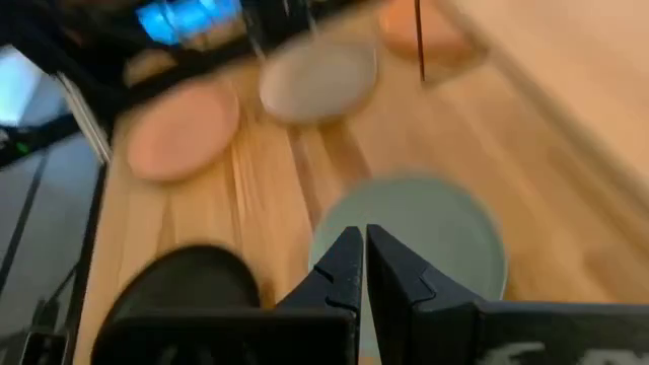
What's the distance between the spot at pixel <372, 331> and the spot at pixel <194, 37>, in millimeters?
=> Looks like 708 mm.
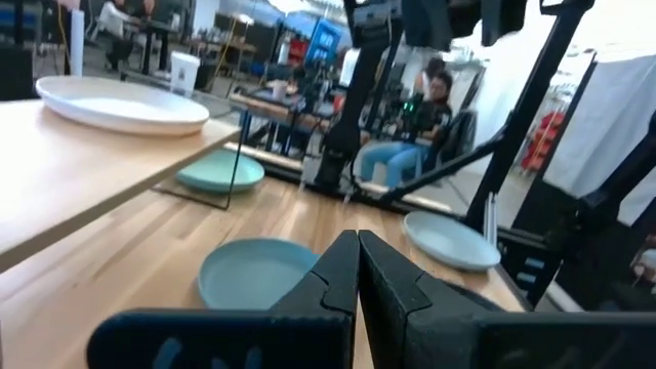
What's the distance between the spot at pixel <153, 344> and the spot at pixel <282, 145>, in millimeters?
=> Looks like 2154 mm.
